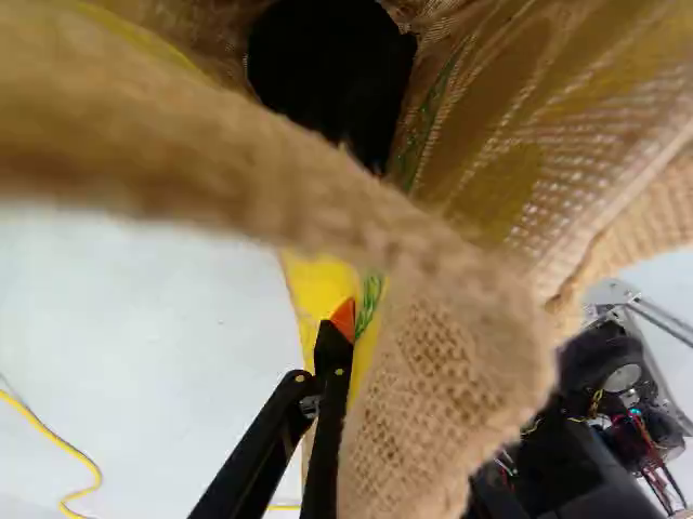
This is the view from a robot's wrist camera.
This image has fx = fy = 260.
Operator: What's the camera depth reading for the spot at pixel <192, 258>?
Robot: 0.374 metres.
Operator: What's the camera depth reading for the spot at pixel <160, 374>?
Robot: 0.475 metres.
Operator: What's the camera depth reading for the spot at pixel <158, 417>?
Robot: 0.533 metres.
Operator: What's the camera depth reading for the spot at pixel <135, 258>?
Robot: 0.367 metres.
